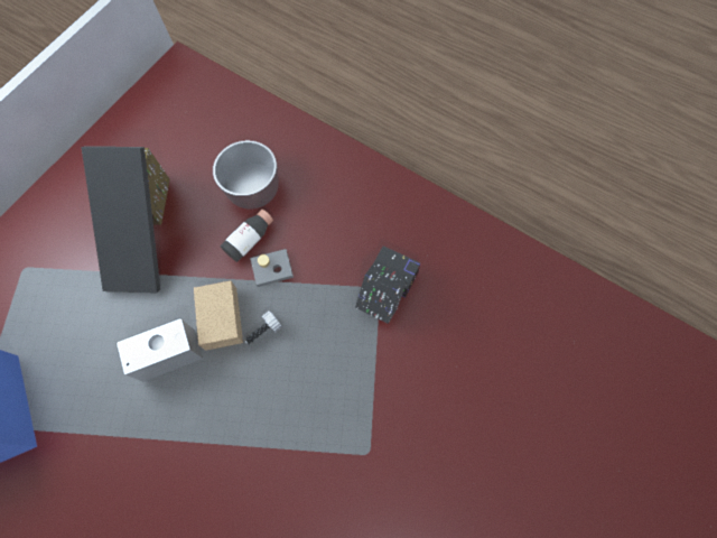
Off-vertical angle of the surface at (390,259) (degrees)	90
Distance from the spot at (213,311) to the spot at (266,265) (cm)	12.6
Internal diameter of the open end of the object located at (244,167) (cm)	11.3
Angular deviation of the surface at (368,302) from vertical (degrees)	30
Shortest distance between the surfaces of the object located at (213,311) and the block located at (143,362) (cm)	0.8
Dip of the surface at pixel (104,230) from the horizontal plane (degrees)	39
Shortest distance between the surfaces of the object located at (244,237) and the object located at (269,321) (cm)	11.7
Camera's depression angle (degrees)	69
